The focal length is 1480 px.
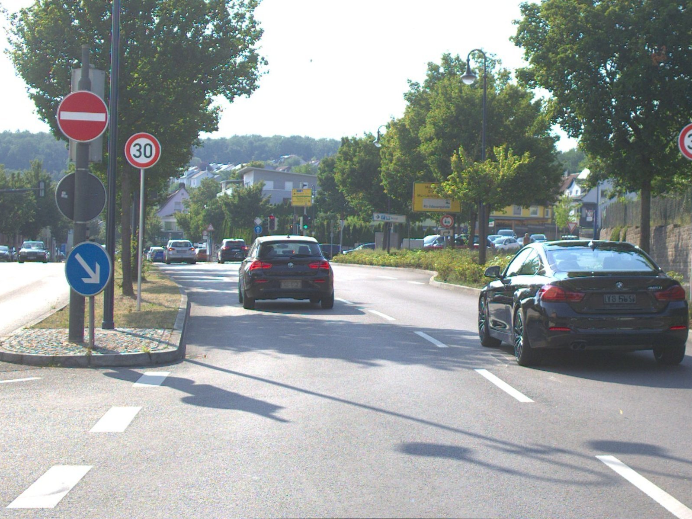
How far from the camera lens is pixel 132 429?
11227 millimetres

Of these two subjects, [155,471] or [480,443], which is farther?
[480,443]

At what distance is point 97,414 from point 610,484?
15.6ft

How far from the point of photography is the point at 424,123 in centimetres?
6144

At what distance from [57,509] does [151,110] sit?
20574 millimetres

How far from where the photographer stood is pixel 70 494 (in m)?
8.51

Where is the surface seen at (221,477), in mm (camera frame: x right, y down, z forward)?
(-765, 1329, 9122)

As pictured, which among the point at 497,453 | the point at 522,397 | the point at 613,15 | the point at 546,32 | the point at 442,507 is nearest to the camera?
the point at 442,507

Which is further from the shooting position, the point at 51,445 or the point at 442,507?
the point at 51,445

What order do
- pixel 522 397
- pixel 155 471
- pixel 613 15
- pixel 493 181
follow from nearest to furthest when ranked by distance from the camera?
pixel 155 471 → pixel 522 397 → pixel 613 15 → pixel 493 181

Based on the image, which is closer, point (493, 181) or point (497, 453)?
point (497, 453)

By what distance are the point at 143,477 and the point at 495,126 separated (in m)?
43.0

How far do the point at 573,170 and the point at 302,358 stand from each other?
46.4 metres

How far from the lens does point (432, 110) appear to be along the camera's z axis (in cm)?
6165

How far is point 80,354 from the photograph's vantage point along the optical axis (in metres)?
16.2

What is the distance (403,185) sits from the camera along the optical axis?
234 feet

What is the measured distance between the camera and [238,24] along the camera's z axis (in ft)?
94.0

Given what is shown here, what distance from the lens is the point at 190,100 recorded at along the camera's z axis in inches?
1119

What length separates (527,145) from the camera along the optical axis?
51.4 meters

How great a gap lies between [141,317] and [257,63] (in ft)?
26.7

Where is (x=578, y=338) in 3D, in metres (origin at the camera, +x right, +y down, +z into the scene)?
(2.39, 0.81, 15.21)

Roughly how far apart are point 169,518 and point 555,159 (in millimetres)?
44018

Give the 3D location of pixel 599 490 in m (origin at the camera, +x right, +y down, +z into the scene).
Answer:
(1.49, 1.34, 8.68)
